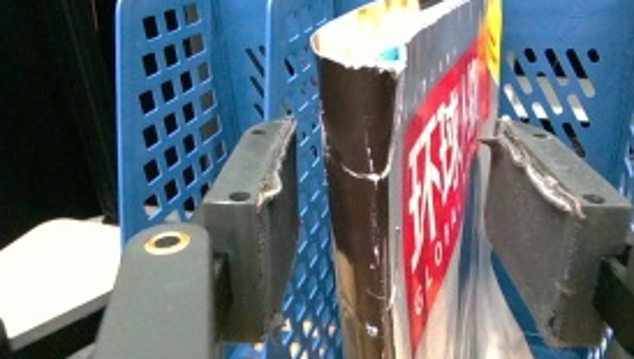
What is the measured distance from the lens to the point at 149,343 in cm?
5.7

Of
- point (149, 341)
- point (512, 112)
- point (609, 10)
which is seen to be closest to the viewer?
point (149, 341)

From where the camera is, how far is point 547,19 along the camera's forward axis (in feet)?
0.835

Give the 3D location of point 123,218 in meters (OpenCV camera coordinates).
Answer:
(-0.100, 0.020, 0.271)

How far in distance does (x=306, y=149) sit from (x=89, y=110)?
1.252m

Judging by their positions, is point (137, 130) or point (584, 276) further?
point (137, 130)

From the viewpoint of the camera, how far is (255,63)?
33.1 centimetres

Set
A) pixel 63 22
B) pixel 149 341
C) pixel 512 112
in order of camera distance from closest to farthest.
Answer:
pixel 149 341 → pixel 512 112 → pixel 63 22

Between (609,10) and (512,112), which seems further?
(512,112)

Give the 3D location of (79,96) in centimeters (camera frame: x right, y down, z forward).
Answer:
(-62.1, -22.1, 135.0)

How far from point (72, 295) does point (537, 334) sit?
1.303ft

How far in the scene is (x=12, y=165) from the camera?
132.4 cm

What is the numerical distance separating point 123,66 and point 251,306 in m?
0.212

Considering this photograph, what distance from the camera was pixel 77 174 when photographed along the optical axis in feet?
4.879

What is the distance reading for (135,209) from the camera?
0.277 m

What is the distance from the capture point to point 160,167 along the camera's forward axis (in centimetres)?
29.0

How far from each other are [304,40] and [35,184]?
135.2 cm

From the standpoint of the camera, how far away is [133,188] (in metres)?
0.273

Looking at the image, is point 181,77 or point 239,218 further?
point 181,77

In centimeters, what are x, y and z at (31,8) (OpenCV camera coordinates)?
(-70.9, -42.8, 126.8)

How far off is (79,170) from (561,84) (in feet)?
4.835

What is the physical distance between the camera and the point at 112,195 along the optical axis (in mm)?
1492

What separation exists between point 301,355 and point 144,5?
212 millimetres
